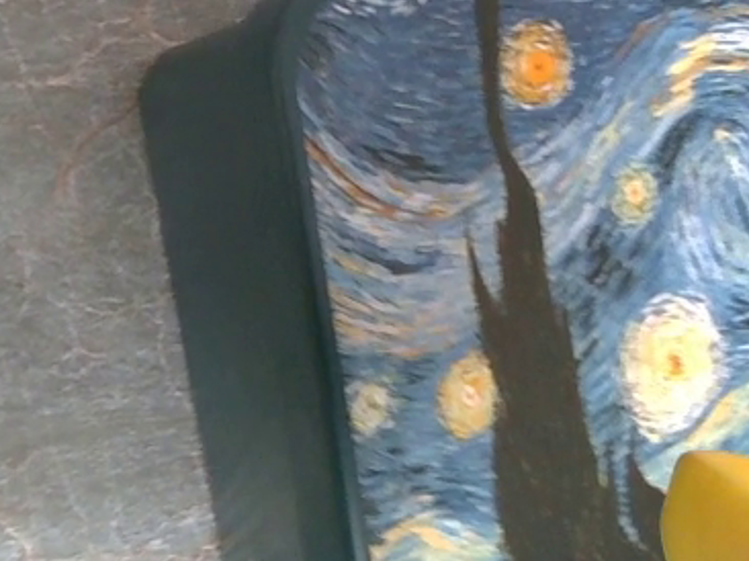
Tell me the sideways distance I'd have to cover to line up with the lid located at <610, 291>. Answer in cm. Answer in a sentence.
I need to move sideways to line up with the lid located at <610, 291>, and the move is 4.7 centimetres to the right.
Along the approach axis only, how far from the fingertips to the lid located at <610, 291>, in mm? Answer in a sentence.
Along the tool axis, the lid located at <610, 291> sits beyond the tool tip by 34 millimetres.
